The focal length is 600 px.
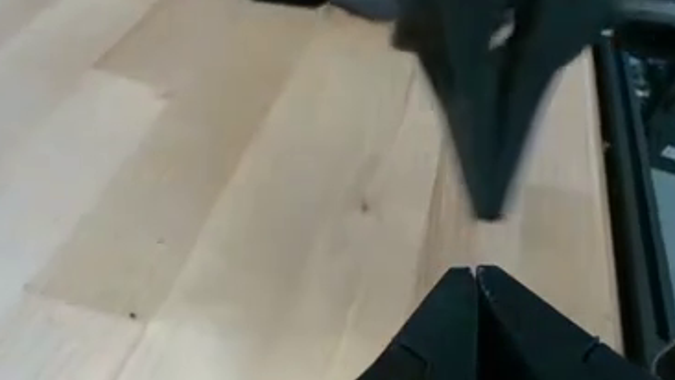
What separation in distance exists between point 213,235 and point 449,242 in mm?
111

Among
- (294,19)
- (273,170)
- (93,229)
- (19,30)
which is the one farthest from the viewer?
(294,19)

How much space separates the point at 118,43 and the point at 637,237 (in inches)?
12.08

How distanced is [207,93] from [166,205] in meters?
0.083

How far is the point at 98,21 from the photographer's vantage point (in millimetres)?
364

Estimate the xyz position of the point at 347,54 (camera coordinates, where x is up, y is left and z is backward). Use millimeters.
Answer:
(87, -8, -386)

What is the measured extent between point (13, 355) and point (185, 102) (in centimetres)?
15.3

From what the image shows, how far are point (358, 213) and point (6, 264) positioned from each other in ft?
0.483

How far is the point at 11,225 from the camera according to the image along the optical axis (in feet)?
0.850

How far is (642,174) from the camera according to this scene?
347 mm

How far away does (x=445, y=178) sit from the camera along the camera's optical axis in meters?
0.322

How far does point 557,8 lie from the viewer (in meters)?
0.192

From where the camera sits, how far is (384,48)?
15.70 inches

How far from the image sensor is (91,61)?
1.109 ft

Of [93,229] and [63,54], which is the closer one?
[93,229]

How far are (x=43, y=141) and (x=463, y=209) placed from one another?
20.4 centimetres

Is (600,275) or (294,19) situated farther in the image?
(294,19)

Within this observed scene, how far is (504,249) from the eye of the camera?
291 mm

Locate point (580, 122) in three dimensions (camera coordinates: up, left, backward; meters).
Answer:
(0.045, -0.160, -0.378)

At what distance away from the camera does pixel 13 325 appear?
230 mm

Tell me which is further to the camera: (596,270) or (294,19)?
(294,19)

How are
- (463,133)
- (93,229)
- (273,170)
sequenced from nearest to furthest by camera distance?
(463,133)
(93,229)
(273,170)

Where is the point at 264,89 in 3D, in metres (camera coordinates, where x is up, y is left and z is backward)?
(0.057, 0.040, -0.347)
